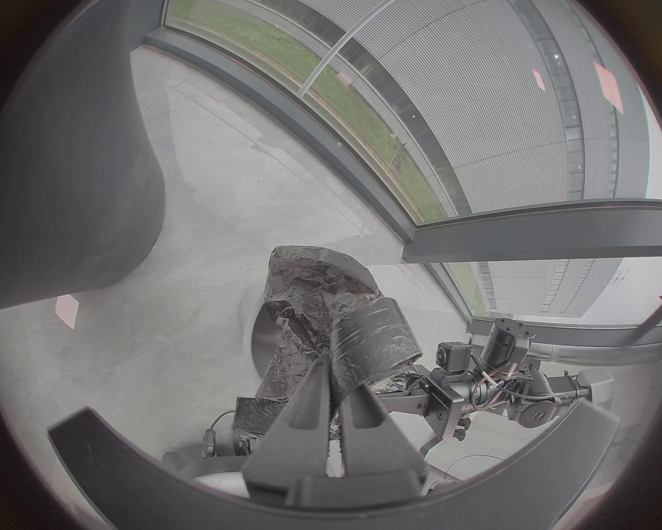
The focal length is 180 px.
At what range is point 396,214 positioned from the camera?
0.686 metres

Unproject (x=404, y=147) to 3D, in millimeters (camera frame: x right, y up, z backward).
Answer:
(232, 375, -478)

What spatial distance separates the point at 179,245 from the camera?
1.054 ft

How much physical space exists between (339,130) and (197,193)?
46.6 cm

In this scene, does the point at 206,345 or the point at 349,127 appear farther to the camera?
the point at 349,127

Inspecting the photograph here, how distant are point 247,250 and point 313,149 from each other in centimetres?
38.1

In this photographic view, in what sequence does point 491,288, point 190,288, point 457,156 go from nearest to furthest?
1. point 190,288
2. point 457,156
3. point 491,288

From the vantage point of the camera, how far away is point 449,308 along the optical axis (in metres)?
1.148

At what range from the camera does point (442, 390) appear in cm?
15.2

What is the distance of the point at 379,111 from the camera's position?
1.319 feet

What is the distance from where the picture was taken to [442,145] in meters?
0.413

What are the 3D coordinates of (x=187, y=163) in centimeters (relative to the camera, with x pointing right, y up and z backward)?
(-34.5, 24.8, -31.9)

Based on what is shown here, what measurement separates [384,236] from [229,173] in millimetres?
585

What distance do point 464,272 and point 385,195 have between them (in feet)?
2.462

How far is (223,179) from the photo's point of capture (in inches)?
14.69

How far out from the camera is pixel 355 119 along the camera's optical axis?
0.451 metres

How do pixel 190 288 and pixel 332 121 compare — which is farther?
pixel 332 121

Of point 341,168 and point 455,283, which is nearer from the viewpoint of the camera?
point 341,168

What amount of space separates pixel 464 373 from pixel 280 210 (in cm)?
51.0

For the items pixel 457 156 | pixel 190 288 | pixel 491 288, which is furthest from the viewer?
pixel 491 288

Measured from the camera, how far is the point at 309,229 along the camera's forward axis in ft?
1.683

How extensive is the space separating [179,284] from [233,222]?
0.625 feet

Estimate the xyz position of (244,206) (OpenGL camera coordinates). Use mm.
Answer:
(-215, 150, -408)
